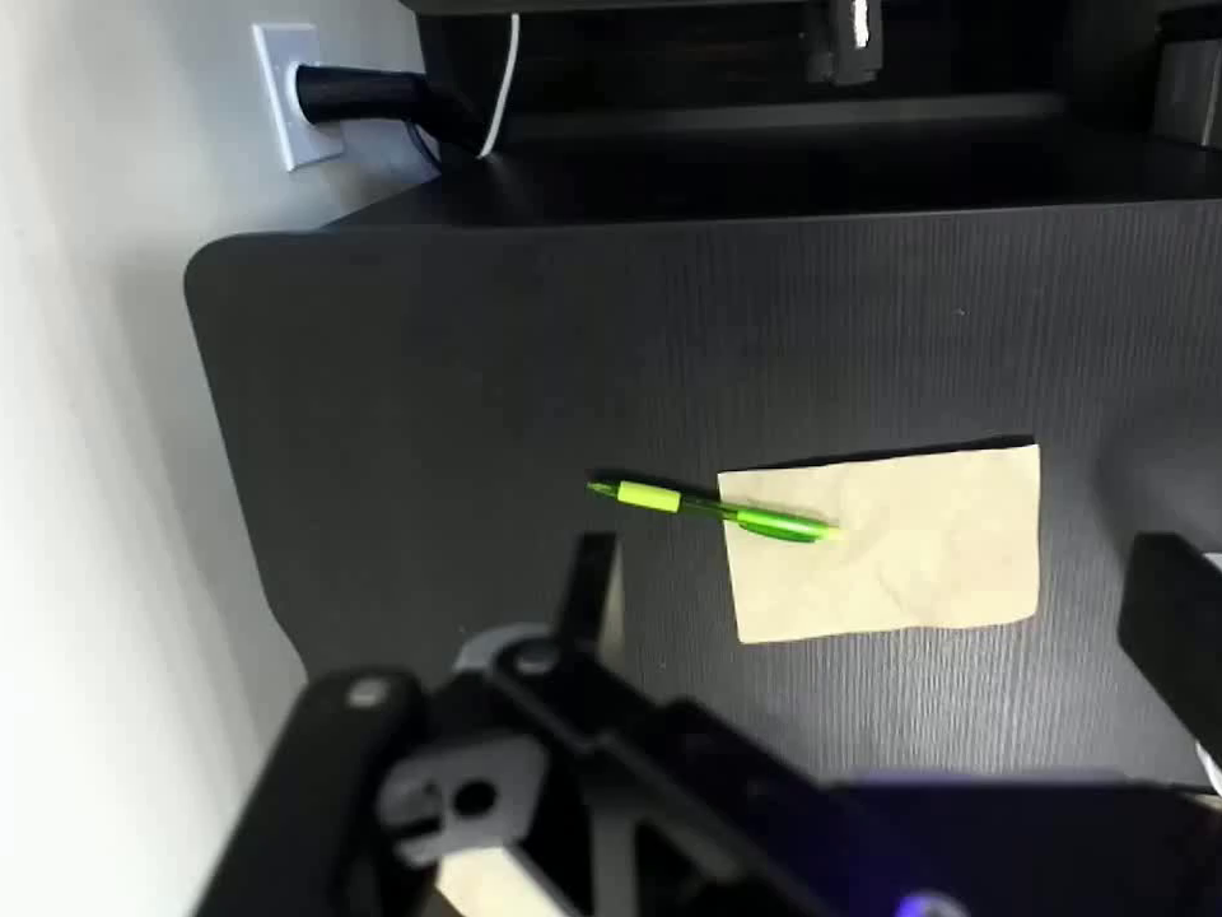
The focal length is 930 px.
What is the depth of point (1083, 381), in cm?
46.4
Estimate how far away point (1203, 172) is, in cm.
50.4
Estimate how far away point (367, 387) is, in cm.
48.2
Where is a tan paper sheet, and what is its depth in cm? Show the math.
Pixel: (926, 564)
Edge pixels: (728, 560), (1036, 532)
Size in pixels = √((1036 − 728)² + (560 − 532)²) = 309 px
Actual size ≈ 16.5 cm
Distance = focal length × actual size ÷ size in pixels = 930 × 16.5 ÷ 309 = 49.7 cm
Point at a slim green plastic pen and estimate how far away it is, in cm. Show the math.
Pixel: (784, 526)
Edge pixels: (587, 485), (831, 536)
Size in pixels = √((831 − 587)² + (536 − 485)²) = 249 px
Actual size ≈ 13.3 cm
Distance = focal length × actual size ÷ size in pixels = 930 × 13.3 ÷ 249 = 49.7 cm
